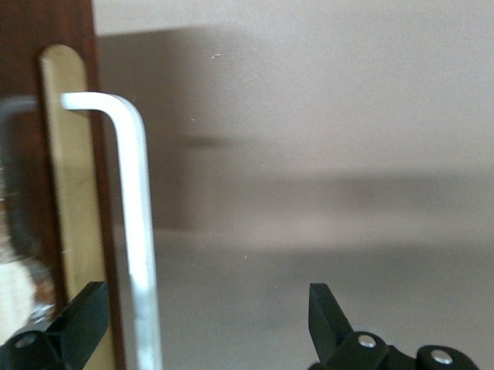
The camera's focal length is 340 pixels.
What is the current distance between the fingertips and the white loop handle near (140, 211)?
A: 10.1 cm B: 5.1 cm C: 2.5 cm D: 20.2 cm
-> B: 5.1 cm
